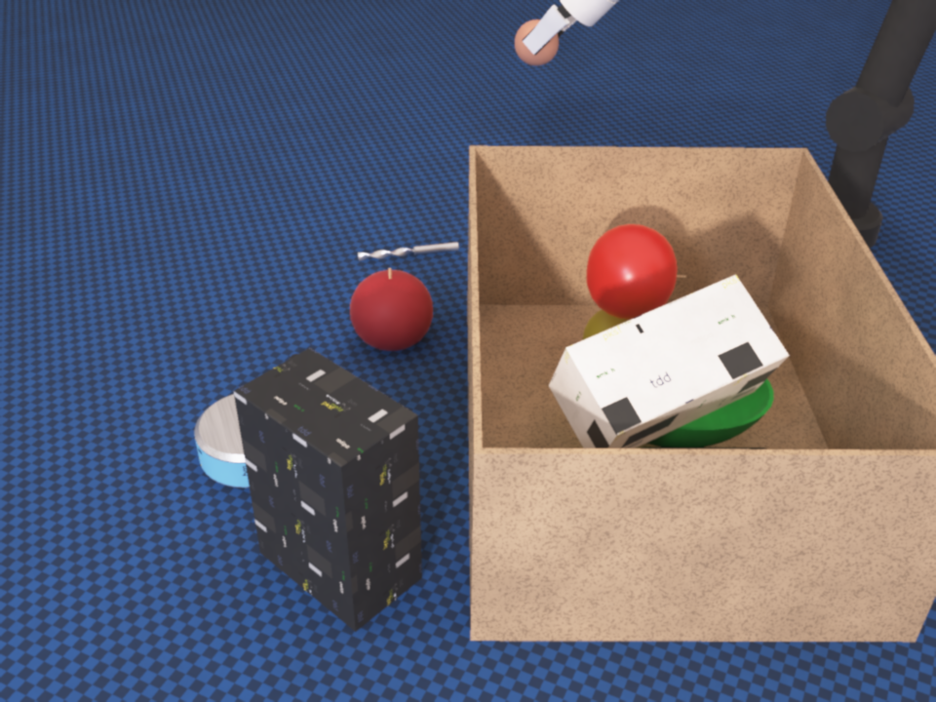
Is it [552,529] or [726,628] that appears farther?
[726,628]

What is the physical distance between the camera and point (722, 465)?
0.58 metres

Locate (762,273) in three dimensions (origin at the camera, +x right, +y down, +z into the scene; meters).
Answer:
(0.284, -0.075, 0.974)

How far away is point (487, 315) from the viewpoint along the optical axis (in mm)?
979

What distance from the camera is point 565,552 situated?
2.059 ft

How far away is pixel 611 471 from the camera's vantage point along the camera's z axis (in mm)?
586

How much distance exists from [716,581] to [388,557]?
0.21 metres

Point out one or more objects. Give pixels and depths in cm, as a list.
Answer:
- box (666, 368): 64.4 cm

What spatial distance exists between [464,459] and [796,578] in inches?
11.09

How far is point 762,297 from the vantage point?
99.1 cm

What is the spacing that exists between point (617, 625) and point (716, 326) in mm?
208

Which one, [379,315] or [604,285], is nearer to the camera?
[604,285]

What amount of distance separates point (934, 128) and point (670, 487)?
38.38 inches

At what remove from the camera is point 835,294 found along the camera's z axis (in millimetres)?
819

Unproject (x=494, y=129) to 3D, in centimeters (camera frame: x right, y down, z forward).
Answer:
(3.5, -29.0, 132.5)

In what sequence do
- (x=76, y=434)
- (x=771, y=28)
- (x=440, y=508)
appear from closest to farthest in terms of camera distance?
1. (x=440, y=508)
2. (x=76, y=434)
3. (x=771, y=28)

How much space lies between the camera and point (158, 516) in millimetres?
767

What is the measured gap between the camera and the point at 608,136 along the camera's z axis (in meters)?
1.31
